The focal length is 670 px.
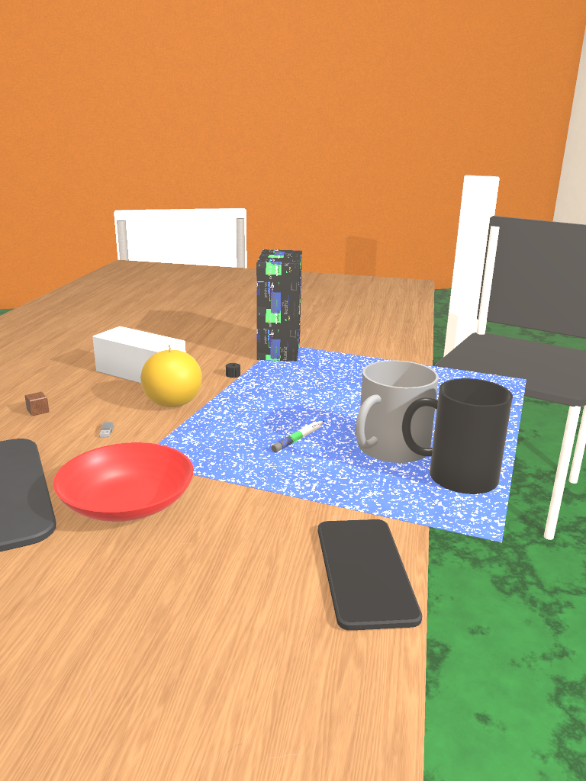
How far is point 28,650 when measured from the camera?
51.7cm

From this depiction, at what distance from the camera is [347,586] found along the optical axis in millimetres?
580

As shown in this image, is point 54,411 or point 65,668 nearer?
point 65,668

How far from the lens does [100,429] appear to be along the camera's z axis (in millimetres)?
866

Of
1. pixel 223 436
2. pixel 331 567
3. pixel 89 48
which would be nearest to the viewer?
pixel 331 567

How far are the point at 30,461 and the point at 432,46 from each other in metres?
4.068

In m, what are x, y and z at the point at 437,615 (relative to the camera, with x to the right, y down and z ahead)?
(0.362, 0.562, 1.678)

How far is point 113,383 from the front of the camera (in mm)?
1006

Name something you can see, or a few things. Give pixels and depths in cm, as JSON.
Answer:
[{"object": "bowl", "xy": [123, 480], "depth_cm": 74.2}, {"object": "mug", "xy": [394, 408], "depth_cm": 77.2}]

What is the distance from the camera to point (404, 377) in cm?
84.7

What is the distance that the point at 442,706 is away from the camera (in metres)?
1.423

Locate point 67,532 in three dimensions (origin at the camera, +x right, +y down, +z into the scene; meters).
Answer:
(-0.221, 0.140, 0.658)

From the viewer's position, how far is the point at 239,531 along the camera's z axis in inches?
26.21

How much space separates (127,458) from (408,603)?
36.0 centimetres

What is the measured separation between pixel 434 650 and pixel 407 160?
3419 millimetres

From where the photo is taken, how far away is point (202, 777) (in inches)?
16.64

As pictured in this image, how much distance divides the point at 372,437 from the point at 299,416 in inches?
5.66
